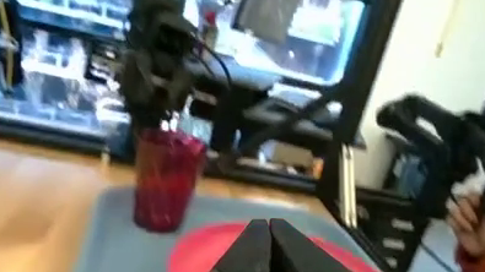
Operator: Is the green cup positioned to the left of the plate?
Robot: The cup is red, not green; it is to the left.
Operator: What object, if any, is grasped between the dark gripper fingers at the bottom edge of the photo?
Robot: Nothing appears to be grasped.
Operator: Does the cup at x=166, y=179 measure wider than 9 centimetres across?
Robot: Nope.
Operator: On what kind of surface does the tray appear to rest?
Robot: A light wooden tabletop.
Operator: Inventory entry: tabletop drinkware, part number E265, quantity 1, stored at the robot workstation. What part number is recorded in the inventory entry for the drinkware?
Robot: The recorded part number is E265.
